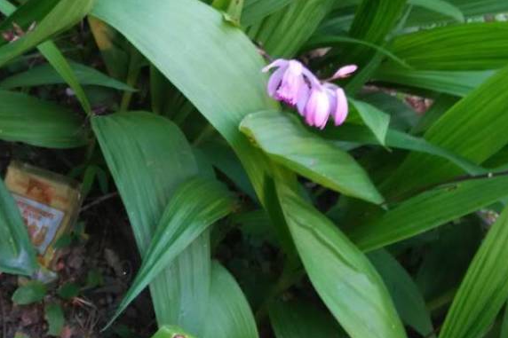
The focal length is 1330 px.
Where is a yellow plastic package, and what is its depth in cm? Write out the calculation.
Position in the image: (43, 209)
Endpoints: (31, 164), (54, 277)
Span in pixels = √((54 − 31)² + (277 − 164)²) = 115 px
Real span ≈ 8.7 cm
Distance from the camera = focal length × real span ÷ span in pixels = 1330 × 8.7 ÷ 115 = 100.6 cm
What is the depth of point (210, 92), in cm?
87.0
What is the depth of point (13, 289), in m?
0.996
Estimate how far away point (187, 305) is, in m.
0.901
